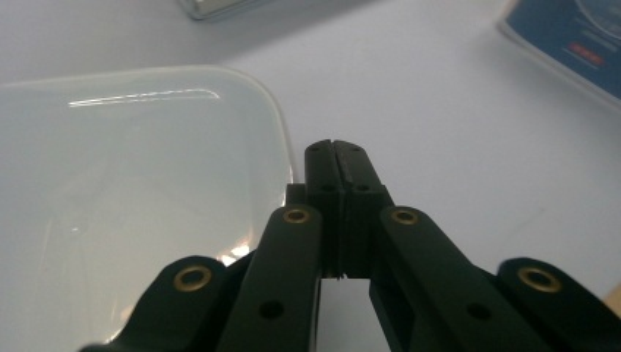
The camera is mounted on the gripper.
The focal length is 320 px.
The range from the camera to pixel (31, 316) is 13.3cm.
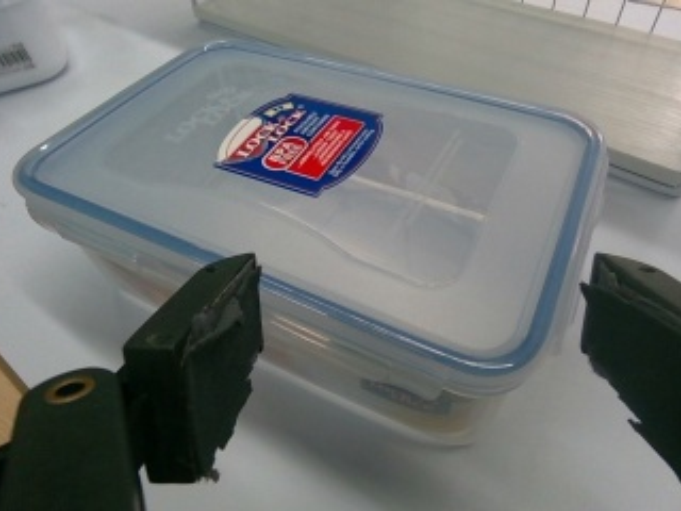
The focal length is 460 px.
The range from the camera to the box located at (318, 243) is 14.3cm.
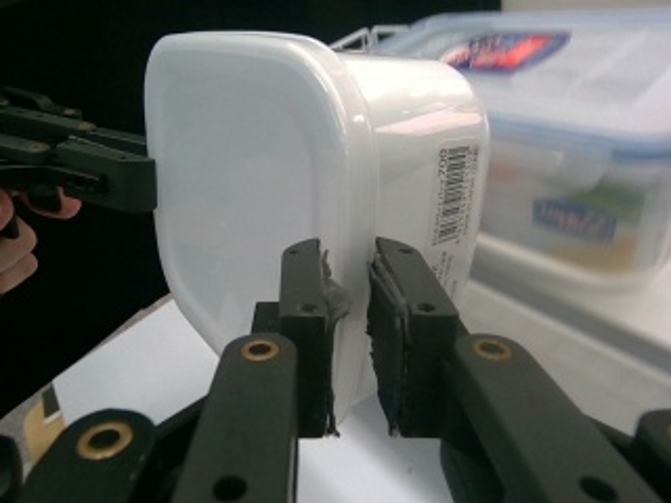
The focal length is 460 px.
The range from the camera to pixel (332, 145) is 10.3cm.
